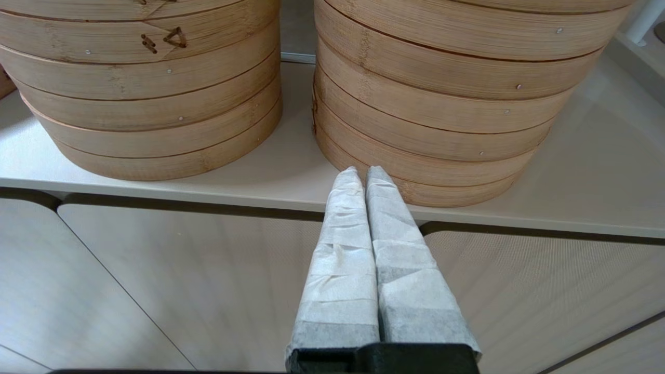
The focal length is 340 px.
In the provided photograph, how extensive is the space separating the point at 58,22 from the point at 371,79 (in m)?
0.208

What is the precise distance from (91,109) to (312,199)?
0.620 feet

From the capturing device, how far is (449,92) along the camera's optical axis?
209 millimetres

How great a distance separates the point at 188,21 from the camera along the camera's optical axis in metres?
0.238

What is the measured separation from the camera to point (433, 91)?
21.2 centimetres

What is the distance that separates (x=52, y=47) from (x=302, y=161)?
205mm

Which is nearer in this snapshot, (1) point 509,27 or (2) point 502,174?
(1) point 509,27

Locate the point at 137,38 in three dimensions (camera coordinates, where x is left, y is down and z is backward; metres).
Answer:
(0.137, -0.104, -0.231)

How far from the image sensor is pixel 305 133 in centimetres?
36.0

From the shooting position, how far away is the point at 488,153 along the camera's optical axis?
0.239 m

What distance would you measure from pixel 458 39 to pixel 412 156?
83mm

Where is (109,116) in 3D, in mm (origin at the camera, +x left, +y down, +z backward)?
(180, -58, -267)

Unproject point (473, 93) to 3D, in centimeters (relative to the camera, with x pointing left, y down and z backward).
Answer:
(-8.6, -5.9, -20.8)

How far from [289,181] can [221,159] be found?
0.239 feet

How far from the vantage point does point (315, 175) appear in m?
0.317

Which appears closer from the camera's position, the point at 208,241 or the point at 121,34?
the point at 121,34

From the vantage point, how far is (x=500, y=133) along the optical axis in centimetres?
22.9

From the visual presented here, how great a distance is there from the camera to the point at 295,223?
0.297 meters

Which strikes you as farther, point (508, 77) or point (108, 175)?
point (108, 175)

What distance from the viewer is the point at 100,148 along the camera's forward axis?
0.287 m

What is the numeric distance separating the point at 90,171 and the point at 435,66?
31.2 centimetres
